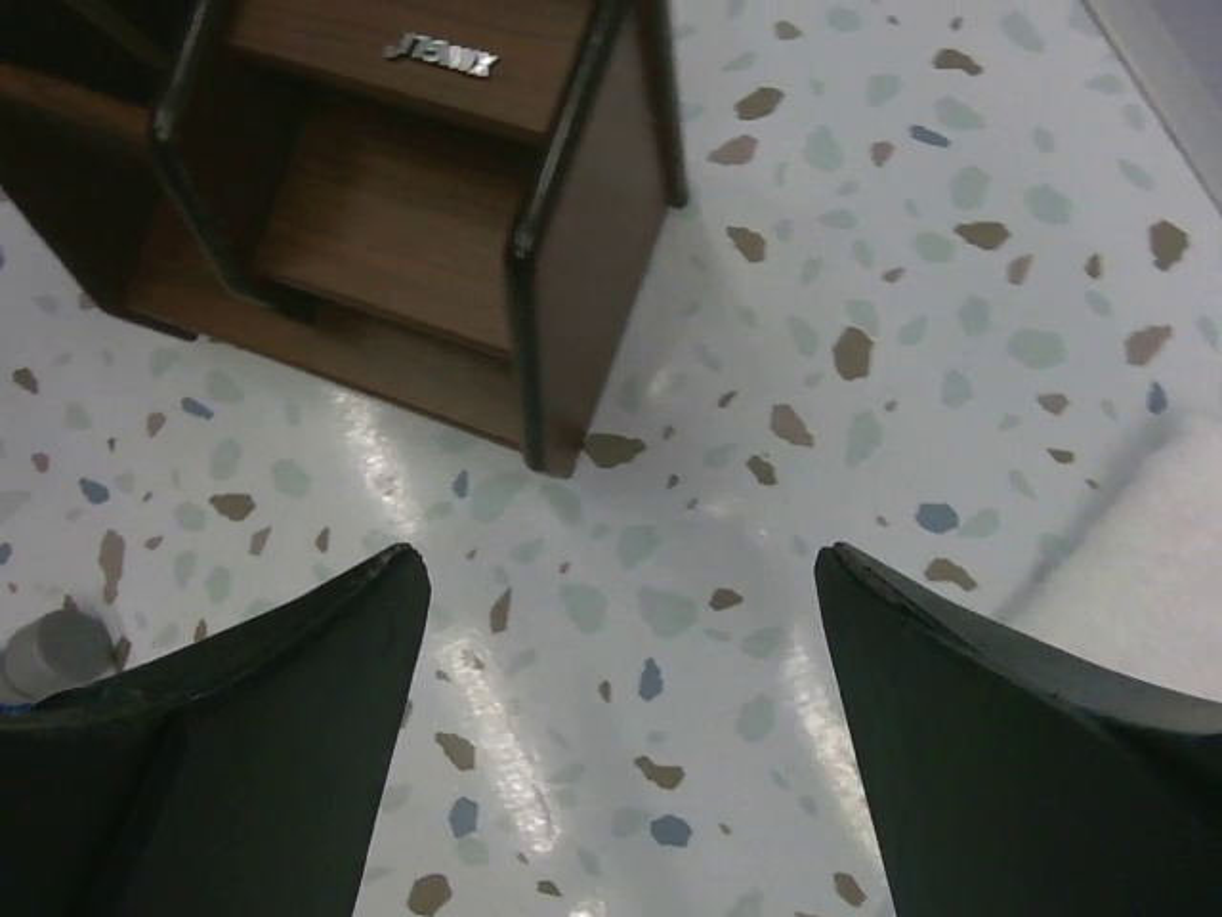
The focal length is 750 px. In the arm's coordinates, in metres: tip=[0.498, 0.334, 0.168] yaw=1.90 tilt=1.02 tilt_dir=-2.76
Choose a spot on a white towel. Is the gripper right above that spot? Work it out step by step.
White towel: at (1131, 602)
Where the gripper would land: (653, 568)
Gap right in the picture ≈ 0.165 m
Gap up in the picture ≈ -0.012 m
Picture right, in the arm's axes = (cos(yaw), sin(yaw)) = (cos(1.90), sin(1.90)) = (-0.323, 0.946)
Picture up, in the arm's axes = (-sin(yaw), cos(yaw)) = (-0.946, -0.323)
Move = gap right * picture right + gap up * picture up = 0.165 * (-0.323, 0.946) + (-0.012) * (-0.946, -0.323) = (-0.042, 0.160) m
New position = tip + move = (0.498, 0.334) + (-0.042, 0.160) = (0.456, 0.494) m
Length of the move = sqrt((-0.042)^2 + 0.160^2) = 0.165 m
Lined up (within 0.02 m)? 0.165 >= 0.02, so no
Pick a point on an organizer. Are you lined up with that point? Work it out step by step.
Organizer: at (405, 199)
Where the gripper would land: (653, 568)
Gap right in the picture ≈ -0.071 m
Gap up in the picture ≈ 0.110 m
Picture right, in the arm's axes = (cos(yaw), sin(yaw)) = (cos(1.90), sin(1.90)) = (-0.323, 0.946)
Picture up, in the arm's axes = (-sin(yaw), cos(yaw)) = (-0.946, -0.323)
Move = gap right * picture right + gap up * picture up = -0.071 * (-0.323, 0.946) + 0.110 * (-0.946, -0.323) = (-0.081, -0.103) m
New position = tip + move = (0.498, 0.334) + (-0.081, -0.103) = (0.417, 0.231) m
Length of the move = sqrt((-0.081)^2 + (-0.103)^2) = 0.131 m
Lined up (within 0.02 m)? 0.131 >= 0.02, so no
